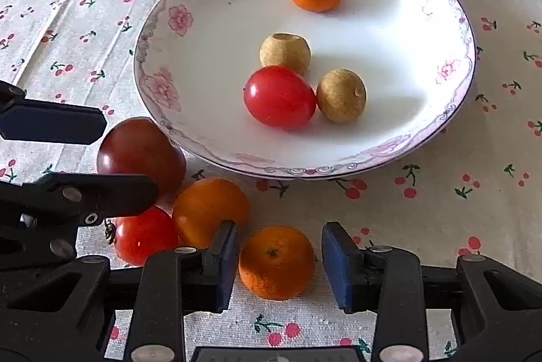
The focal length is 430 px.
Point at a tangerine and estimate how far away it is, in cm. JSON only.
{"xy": [276, 262], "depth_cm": 15.3}
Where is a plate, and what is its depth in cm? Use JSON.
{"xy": [444, 35], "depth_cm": 21.3}
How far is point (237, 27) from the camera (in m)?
0.254
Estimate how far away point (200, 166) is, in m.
0.206
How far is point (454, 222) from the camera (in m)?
0.177
